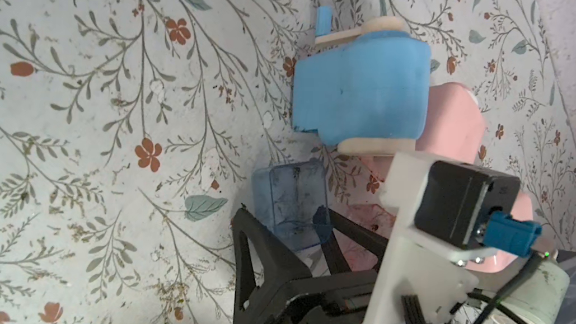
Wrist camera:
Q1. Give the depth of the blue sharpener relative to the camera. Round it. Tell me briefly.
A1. 23 centimeters, roughly.

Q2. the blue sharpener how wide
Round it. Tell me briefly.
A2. Around 9 centimeters across.

